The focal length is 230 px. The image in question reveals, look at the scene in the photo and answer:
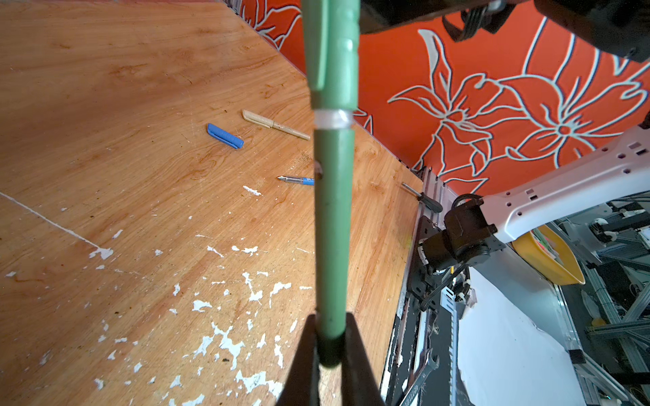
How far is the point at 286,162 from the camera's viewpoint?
1.383 ft

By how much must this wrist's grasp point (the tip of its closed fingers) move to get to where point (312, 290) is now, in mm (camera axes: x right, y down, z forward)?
(-24, 74, 226)

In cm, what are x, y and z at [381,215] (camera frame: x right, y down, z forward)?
(10.7, 4.0, 47.7)

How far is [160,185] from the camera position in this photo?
0.959ft

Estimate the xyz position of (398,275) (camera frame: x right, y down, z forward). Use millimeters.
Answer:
(123, 137, 413)

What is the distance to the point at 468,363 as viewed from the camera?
38.9cm

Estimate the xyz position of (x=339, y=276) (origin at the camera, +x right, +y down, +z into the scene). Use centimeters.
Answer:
(0.3, 2.4, 7.2)

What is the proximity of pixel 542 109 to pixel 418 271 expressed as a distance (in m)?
0.460

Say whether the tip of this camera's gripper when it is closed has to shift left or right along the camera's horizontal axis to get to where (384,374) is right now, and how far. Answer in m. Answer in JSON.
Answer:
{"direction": "right", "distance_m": 0.075}

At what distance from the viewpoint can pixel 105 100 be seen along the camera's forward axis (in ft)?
1.027

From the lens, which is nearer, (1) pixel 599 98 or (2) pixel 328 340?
(2) pixel 328 340

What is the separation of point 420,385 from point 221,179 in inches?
15.76

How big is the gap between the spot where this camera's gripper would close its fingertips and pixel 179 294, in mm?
226

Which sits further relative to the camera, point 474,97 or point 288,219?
point 474,97

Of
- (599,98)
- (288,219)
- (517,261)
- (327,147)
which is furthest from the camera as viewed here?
(517,261)

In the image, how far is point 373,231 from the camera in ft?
1.450

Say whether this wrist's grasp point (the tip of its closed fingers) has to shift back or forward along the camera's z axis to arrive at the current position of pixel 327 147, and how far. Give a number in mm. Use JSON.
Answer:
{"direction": "back", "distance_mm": 33}

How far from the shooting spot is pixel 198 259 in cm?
27.0

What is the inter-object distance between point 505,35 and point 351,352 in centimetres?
65.9

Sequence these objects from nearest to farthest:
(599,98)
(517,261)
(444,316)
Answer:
(444,316), (599,98), (517,261)

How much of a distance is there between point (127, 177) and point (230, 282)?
0.569ft

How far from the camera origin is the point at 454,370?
368 mm

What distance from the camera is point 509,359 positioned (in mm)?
445

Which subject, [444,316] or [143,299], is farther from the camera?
[444,316]

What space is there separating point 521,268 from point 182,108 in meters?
0.920

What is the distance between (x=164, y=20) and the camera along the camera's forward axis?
1.494ft

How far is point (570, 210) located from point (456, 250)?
0.154 m
